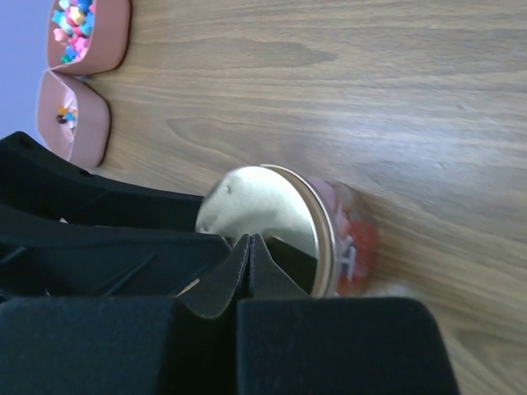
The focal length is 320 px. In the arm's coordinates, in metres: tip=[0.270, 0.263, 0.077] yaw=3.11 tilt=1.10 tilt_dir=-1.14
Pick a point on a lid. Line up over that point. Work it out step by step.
Lid: pixel (255, 201)
Going straight down, the gripper lands at: (332, 234)
Gap right in the picture ≈ -0.002 m
Gap up in the picture ≈ 0.019 m
Picture right, in the arm's axes = (cos(yaw), sin(yaw)) = (cos(3.11), sin(3.11)) = (-1.000, 0.032)
Picture up, in the arm's axes = (-sin(yaw), cos(yaw)) = (-0.032, -1.000)
Move = gap right × picture right + gap up × picture up = -0.002 × (-1.000, 0.032) + 0.019 × (-0.032, -1.000) = (0.001, -0.019) m
Target = tip + move = (0.270, 0.263) + (0.001, -0.019) = (0.271, 0.244) m
Length of the move = √(0.001² + (-0.019)²) = 0.019 m
Lined up before moving (within 0.02 m)? 0.019 < 0.02, so yes
